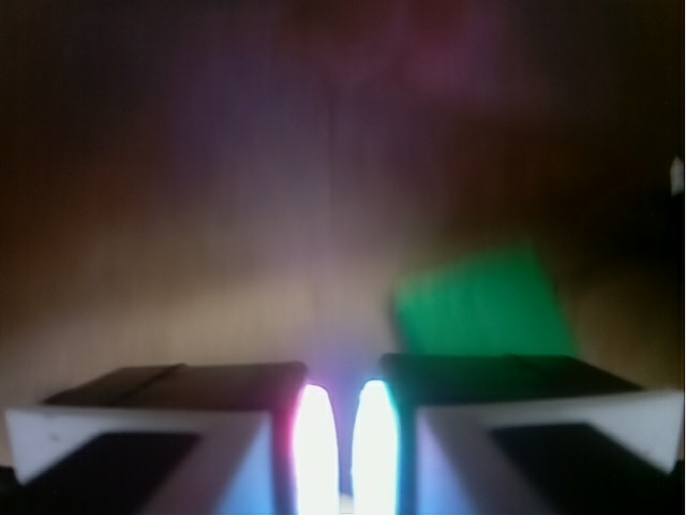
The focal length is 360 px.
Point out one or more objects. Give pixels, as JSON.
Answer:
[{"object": "green block", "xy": [482, 303]}]

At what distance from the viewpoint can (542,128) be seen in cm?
9.3
